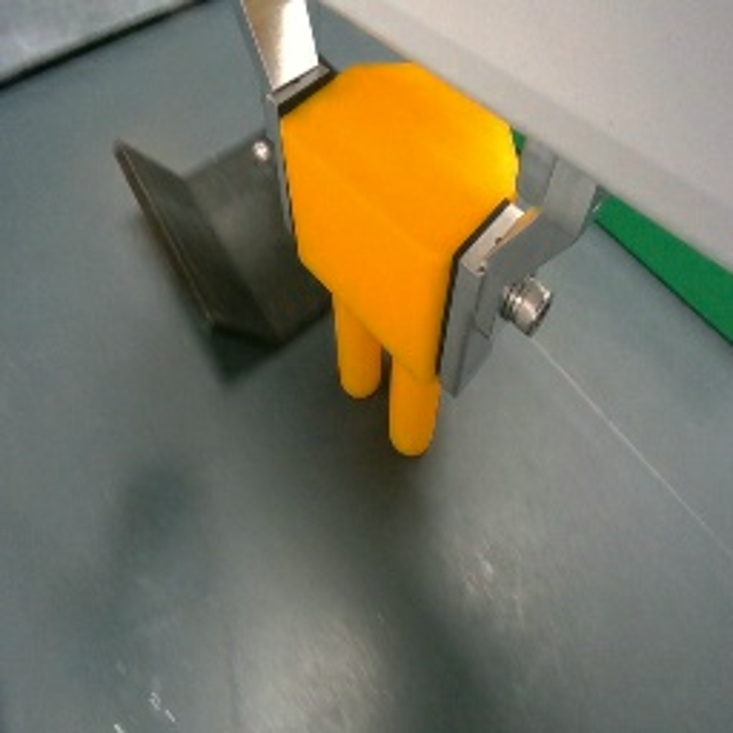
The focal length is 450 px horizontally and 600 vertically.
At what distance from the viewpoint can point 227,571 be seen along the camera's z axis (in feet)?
0.574

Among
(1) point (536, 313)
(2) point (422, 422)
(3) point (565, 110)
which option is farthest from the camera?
(2) point (422, 422)

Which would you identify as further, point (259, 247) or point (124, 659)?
point (259, 247)

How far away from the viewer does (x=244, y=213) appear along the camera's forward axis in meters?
0.255

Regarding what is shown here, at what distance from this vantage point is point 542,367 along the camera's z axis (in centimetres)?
21.0

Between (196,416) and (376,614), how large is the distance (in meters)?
0.105

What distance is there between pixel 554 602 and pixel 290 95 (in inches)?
6.42

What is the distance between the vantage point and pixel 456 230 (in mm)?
117

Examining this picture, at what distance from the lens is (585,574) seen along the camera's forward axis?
16.9cm

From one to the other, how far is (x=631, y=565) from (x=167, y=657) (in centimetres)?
17.6

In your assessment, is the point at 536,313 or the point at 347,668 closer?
the point at 536,313

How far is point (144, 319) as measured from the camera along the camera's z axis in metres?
0.233

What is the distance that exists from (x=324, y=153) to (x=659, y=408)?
17.0 centimetres

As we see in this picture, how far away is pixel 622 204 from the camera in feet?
0.762

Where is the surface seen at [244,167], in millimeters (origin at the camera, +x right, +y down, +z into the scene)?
(-70, -91, 273)

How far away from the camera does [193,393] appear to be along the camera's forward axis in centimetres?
21.1

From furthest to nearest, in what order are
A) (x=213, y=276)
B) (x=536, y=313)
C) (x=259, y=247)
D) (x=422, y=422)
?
1. (x=259, y=247)
2. (x=213, y=276)
3. (x=422, y=422)
4. (x=536, y=313)

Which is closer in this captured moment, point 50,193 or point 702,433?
point 702,433

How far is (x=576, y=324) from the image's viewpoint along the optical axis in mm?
220

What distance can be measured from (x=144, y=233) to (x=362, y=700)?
0.726ft

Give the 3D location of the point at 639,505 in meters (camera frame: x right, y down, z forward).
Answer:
(0.114, 0.042, 0.179)

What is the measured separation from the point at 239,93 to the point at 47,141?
0.439 feet

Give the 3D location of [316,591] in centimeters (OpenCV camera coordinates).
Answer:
(-1.6, 6.5, 17.0)
